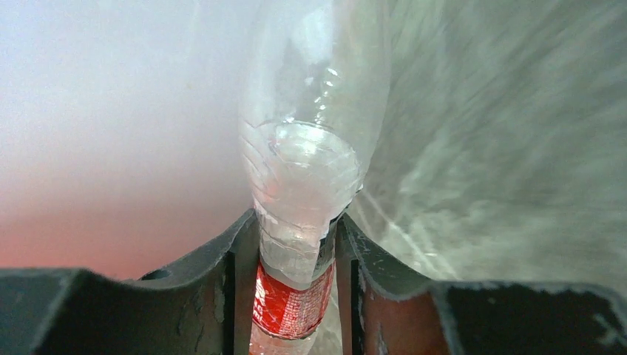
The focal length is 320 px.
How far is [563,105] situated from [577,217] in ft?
0.152

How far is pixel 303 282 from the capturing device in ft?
0.442

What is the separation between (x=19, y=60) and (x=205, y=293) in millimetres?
208

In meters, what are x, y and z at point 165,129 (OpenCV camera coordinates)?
(-0.120, -0.041, 0.258)

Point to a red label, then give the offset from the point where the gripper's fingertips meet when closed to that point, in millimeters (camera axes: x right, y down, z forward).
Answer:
(288, 303), offset (-4, 36, -11)

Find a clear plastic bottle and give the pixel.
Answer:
(310, 186)

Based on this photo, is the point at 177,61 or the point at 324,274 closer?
the point at 324,274

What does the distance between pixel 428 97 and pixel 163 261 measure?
371 mm

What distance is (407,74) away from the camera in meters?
0.193

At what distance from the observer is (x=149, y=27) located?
19.6 cm

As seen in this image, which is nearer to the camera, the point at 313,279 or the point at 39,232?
the point at 313,279

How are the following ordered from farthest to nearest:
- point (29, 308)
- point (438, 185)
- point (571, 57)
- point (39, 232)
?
point (39, 232) → point (438, 185) → point (571, 57) → point (29, 308)

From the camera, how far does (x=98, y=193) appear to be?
28.2 cm

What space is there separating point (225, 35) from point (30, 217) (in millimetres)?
233

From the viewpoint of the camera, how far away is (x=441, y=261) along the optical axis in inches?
7.07

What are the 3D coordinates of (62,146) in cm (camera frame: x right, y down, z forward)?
(-18.6, -2.5, 23.4)

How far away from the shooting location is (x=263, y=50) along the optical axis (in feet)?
0.765

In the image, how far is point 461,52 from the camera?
0.165m

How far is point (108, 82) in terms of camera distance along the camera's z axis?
0.212 meters
